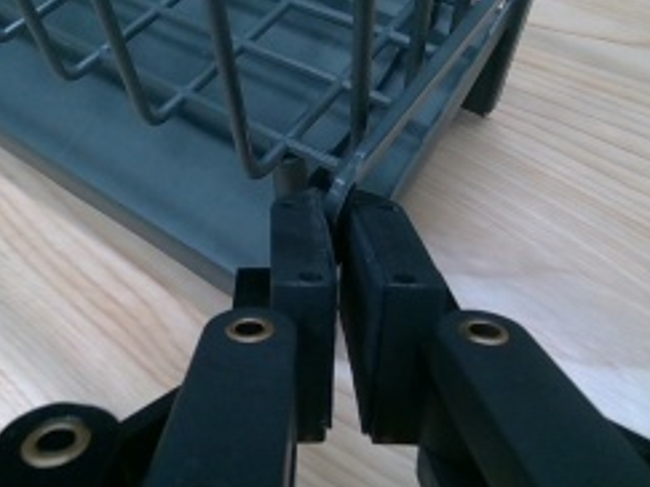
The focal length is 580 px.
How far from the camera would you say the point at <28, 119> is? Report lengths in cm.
About 17.2cm.

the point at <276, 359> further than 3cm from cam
yes

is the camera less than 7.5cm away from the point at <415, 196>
no

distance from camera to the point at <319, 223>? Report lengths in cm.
Depth: 9.5cm.

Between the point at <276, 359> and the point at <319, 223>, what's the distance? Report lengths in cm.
Best guess: 3.4cm.

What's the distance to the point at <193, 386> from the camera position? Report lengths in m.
0.060m.

